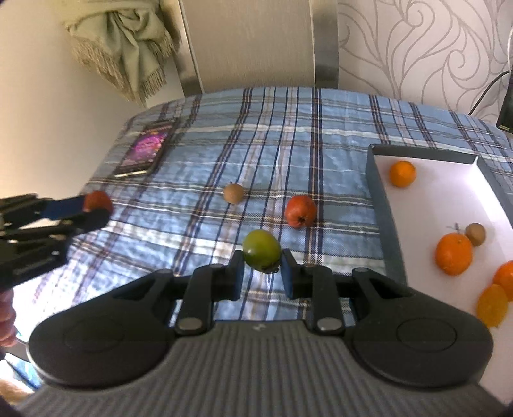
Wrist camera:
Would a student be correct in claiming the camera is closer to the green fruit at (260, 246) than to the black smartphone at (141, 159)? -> yes
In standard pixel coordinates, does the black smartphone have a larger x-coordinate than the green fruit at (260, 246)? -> no
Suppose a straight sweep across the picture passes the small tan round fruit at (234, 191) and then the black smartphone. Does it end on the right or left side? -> left
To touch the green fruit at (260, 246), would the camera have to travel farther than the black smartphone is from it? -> no
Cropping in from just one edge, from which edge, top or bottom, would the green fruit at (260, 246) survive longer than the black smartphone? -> top
